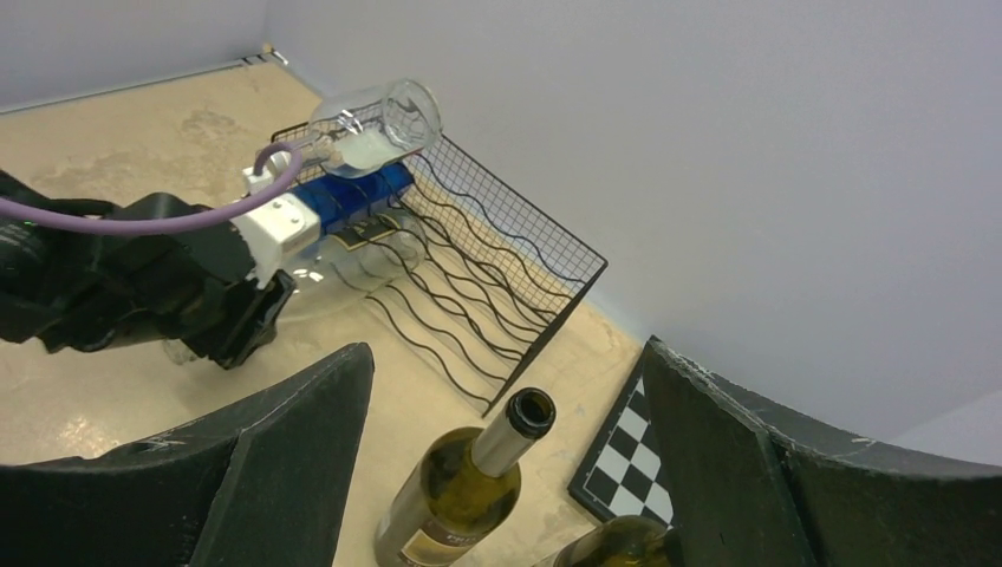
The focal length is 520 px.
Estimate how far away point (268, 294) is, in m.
0.44
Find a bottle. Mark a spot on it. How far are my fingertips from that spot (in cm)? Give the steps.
Where the fingertips would meet: pixel (503, 381), depth ≈ 14.8 cm
Bottle: pixel (457, 496), depth ≈ 33.8 cm
Forward = object depth − fingertip depth = 33.8 − 14.8 = 19.0 cm
Right of the fingertips ≈ -3.3 cm
Down from the fingertips ≈ 11.0 cm
Straight-line distance = √(forward² + right² + down²) = √(19.0² + (-3.3)² + 11.0²) = 22.2 cm
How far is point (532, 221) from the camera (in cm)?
81.6
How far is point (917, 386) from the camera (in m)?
0.65
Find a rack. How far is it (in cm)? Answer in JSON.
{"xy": [477, 307], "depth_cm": 71.3}
